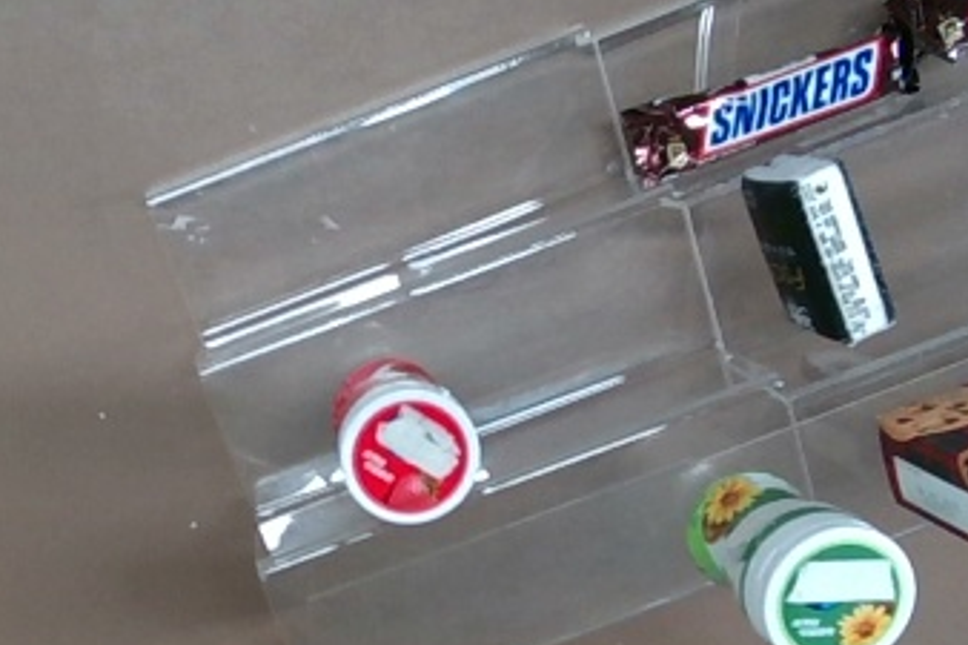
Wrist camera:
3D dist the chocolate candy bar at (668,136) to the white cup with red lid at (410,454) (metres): 0.21
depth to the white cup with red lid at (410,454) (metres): 0.41
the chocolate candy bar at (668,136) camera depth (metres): 0.50
